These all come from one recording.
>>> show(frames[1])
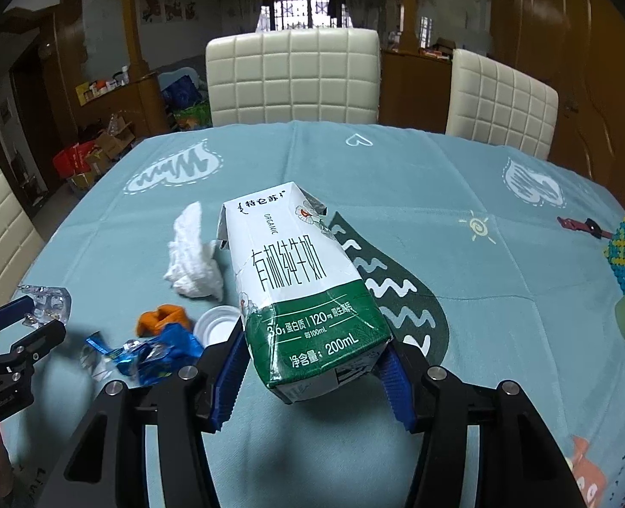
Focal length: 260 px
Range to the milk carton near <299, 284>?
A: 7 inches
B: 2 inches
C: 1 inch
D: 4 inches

D

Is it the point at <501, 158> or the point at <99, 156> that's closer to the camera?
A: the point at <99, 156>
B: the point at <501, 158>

B

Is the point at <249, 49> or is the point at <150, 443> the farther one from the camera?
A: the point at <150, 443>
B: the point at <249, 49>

B

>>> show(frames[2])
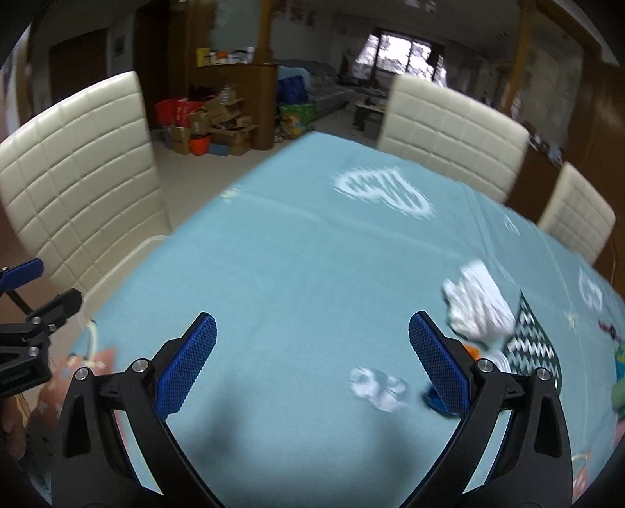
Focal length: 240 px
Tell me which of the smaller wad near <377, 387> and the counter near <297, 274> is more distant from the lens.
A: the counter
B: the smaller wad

A

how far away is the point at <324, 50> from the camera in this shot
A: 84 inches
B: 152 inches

B

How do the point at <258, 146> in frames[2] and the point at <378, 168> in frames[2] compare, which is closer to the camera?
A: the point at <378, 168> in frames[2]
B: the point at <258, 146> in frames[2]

A

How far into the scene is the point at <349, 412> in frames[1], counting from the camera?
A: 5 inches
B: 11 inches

A

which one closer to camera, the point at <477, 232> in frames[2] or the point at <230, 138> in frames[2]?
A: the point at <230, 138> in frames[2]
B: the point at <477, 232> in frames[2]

B

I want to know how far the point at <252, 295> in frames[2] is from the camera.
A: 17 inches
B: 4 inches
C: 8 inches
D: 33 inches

C

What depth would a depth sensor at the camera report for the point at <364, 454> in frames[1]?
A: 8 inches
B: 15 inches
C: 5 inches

C

